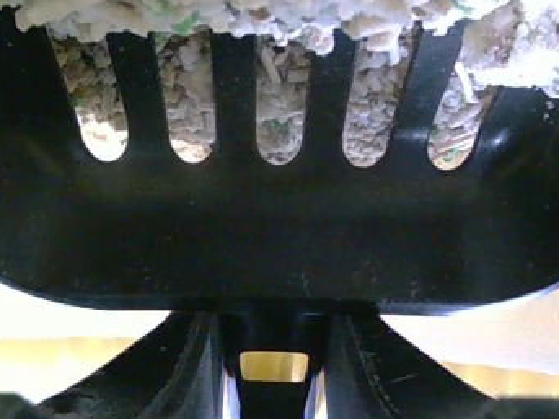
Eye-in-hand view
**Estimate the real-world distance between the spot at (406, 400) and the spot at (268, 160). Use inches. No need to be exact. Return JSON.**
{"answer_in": 2}

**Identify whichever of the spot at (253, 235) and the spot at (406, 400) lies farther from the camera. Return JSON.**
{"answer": "spot at (253, 235)"}

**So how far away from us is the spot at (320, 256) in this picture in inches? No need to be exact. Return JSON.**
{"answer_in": 5}

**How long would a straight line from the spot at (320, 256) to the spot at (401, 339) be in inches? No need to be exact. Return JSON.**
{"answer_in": 1}

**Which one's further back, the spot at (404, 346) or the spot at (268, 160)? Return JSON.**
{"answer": "spot at (268, 160)"}

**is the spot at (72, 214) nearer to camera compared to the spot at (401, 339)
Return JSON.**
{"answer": false}

